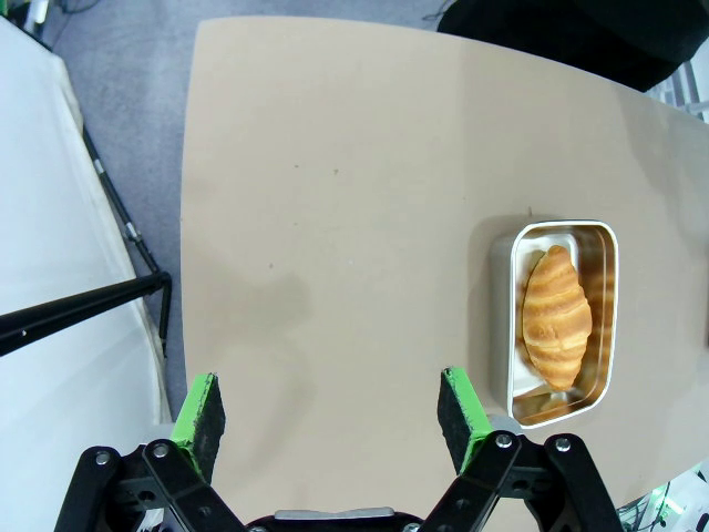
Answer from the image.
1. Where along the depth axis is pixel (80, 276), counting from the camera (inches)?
Looks like 34.2 inches.
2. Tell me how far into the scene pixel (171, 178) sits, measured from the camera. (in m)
Looks like 1.159 meters.
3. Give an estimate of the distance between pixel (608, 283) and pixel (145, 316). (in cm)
Just about 116.4 centimeters.
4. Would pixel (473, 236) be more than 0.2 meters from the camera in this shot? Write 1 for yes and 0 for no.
1
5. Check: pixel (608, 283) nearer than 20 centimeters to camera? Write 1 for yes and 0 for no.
0
